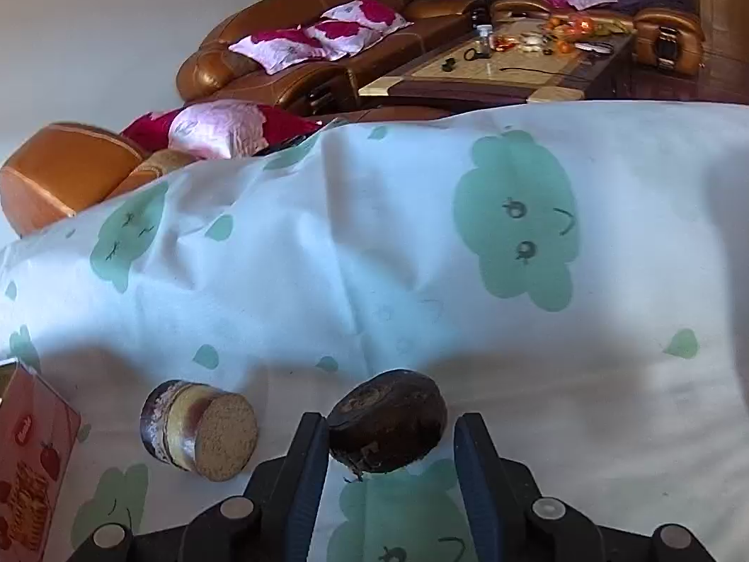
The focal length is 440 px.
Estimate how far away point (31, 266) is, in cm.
19.4
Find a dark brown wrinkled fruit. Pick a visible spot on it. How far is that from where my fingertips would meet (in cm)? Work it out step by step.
Where the fingertips would meet: at (391, 433), depth ~ 12.9 cm
Dark brown wrinkled fruit: at (389, 421), depth ~ 11.4 cm
Forward = object depth - fingertip depth = 11.4 - 12.9 = -1.5 cm
Right of the fingertips ~ -0.1 cm
Down from the fingertips ~ -0.8 cm
Total distance = sqrt(forward**2 + right**2 + down**2) = sqrt((-1.5)**2 + (-0.1)**2 + (-0.8)**2) = 1.7 cm
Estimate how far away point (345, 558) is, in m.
0.119
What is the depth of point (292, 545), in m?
0.075
